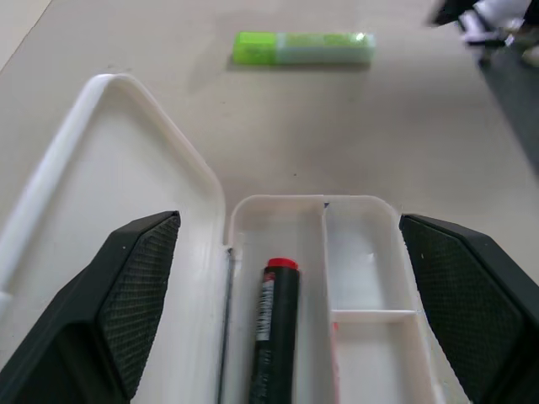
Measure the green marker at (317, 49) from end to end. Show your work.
Physical size ≈ 11.6 cm
Opposite edges: (232, 48), (373, 50)
Size in the image = √((373 - 232)² + (50 - 48)²) = 141 px
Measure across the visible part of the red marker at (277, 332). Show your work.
Physical size ≈ 1.9 cm
Opposite edges: (256, 331), (296, 334)
Size in the image = √((296 - 256)² + (334 - 331)²) = 40 px
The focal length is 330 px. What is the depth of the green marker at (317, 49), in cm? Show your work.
Depth = focal length × physical size / size in the image = 330 × 11.6 / 141 = 27.1 cm
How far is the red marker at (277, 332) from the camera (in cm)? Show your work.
Depth = focal length × physical size / size in the image = 330 × 1.9 / 40 = 15.7 cm
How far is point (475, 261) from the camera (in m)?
0.067
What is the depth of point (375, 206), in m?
0.190
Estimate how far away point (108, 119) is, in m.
0.121
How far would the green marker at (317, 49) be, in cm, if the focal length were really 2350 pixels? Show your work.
Depth = focal length × physical size / size in the image = 2350 × 11.6 / 141 = 193.3 cm
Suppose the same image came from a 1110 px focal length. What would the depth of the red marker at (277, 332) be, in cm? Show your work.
Depth = focal length × physical size / size in the image = 1110 × 1.9 / 40 = 52.7 cm
